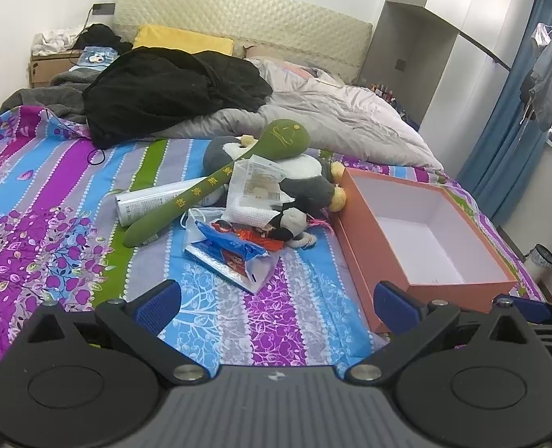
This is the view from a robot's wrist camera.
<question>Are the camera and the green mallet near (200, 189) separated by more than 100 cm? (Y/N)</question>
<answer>N</answer>
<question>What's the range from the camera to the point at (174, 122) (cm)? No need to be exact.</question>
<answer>about 73 cm</answer>
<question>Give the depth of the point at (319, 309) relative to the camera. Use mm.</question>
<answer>about 467 mm</answer>
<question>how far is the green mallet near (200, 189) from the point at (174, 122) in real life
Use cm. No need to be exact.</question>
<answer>about 31 cm</answer>
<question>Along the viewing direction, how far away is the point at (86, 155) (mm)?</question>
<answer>about 623 mm</answer>
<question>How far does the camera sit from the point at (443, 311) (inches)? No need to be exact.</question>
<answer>about 3 in</answer>
